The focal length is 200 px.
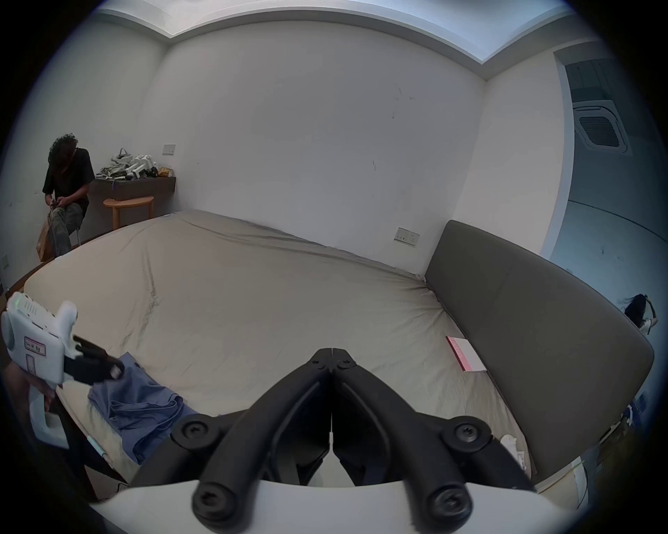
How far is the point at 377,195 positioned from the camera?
4.192ft

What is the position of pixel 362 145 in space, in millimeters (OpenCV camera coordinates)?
(191, -818, 1154)

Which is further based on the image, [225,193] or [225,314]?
[225,193]

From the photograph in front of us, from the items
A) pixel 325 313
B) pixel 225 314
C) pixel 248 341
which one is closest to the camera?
pixel 248 341

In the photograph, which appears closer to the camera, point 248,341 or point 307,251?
point 248,341

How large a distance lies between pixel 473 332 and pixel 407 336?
0.375 m

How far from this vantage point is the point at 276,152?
3.920 feet

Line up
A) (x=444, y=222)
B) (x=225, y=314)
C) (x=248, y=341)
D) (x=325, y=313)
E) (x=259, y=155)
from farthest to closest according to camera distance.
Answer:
(x=444, y=222), (x=259, y=155), (x=325, y=313), (x=225, y=314), (x=248, y=341)

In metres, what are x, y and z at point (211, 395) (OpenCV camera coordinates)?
(-0.262, 0.273, 0.307)

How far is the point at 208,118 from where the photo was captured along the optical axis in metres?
1.071

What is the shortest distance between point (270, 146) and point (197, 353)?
1.335 m

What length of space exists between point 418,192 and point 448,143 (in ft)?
1.520

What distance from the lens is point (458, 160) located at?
112.1 cm

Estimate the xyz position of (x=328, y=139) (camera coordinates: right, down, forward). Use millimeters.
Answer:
(-35, -858, 1150)

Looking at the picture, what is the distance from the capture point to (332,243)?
4.667 ft

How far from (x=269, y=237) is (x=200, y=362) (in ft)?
3.188

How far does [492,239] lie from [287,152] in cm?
135.6

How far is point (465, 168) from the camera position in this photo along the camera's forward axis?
1136 millimetres

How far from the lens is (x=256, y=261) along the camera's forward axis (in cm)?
89.9

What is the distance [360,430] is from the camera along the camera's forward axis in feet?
0.203

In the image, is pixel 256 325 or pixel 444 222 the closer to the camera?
pixel 256 325

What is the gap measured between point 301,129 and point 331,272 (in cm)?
99.2

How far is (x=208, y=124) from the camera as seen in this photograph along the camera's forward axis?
43.03 inches
